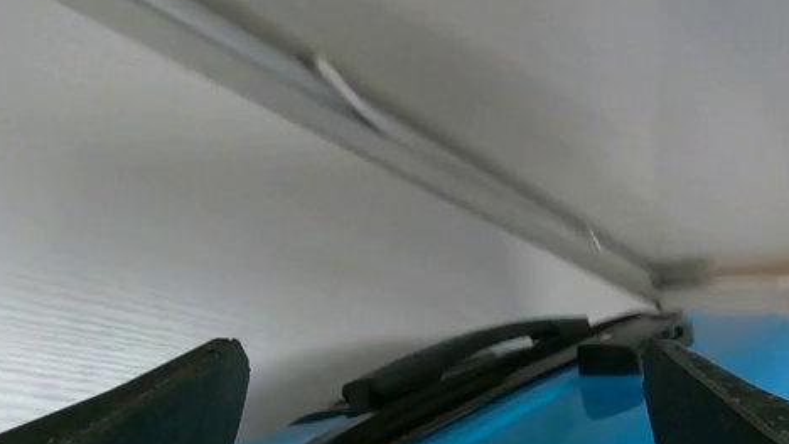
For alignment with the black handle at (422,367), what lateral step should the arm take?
1.4 centimeters left
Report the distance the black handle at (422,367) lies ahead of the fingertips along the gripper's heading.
6.2 centimeters
